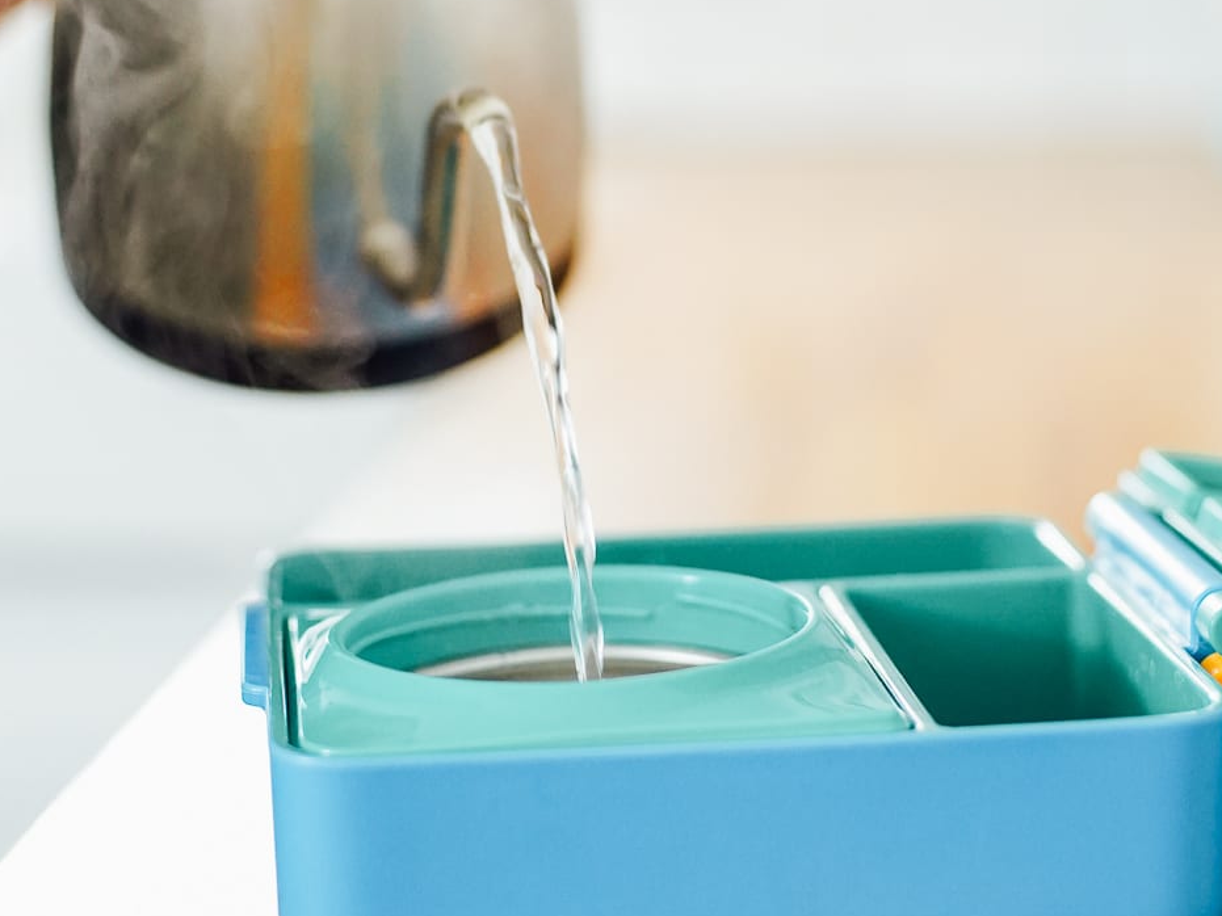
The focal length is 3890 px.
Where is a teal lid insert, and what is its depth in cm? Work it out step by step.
Position in the image: (524, 612)
Endpoints: (282, 672), (869, 663)
Size in the image = √((869 − 282)² + (672 − 663)²) = 587 px
Physical size ≈ 12.6 cm
Distance from the camera = focal length × physical size ÷ size in the image = 3890 × 12.6 ÷ 587 = 83.5 cm
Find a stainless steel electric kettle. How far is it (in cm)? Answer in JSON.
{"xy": [306, 25], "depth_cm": 96.3}
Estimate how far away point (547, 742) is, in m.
0.807
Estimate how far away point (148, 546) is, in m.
1.267
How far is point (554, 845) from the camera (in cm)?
80.3
